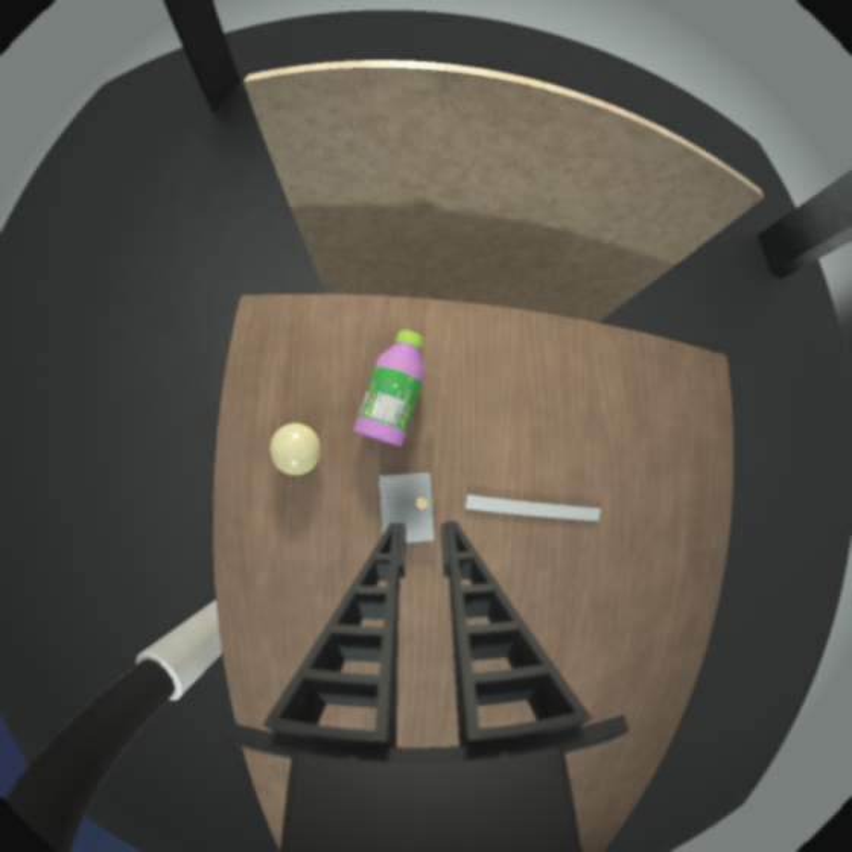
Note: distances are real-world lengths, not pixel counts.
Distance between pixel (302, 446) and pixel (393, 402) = 0.105 m
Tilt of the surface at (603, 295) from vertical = 0°
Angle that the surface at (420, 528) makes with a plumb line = 90°
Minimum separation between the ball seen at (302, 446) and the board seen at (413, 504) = 0.070 m
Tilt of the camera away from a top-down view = 7°
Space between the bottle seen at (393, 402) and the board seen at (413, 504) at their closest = 0.032 m
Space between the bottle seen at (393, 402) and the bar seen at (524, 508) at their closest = 0.097 m
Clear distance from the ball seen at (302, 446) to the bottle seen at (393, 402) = 0.041 m
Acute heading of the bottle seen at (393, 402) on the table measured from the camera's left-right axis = 73°
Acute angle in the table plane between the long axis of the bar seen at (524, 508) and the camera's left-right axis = 8°
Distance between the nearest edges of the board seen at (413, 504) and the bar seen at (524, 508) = 0.040 m
